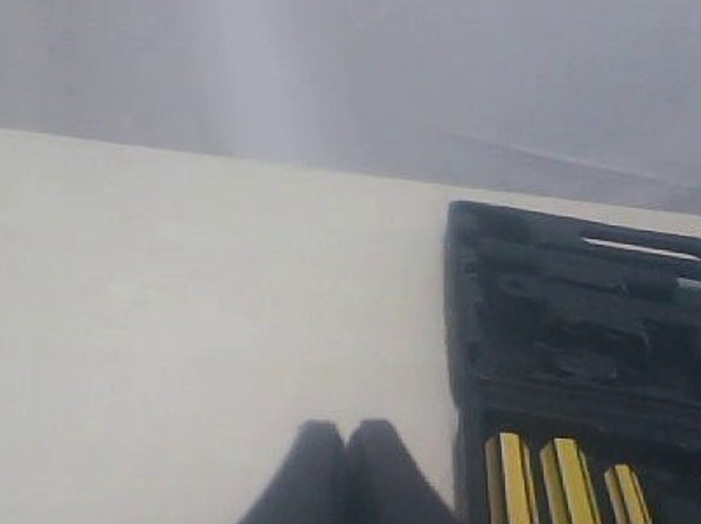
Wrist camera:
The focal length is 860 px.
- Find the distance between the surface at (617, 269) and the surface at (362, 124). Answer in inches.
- about 20.9 in
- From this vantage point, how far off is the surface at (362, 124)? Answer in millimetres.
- about 1041 mm
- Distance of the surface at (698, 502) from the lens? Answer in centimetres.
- about 38.2 cm
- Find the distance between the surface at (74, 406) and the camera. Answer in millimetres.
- about 403 mm
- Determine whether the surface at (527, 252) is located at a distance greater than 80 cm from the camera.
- nope
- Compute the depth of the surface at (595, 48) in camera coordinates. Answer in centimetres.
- about 106.6 cm
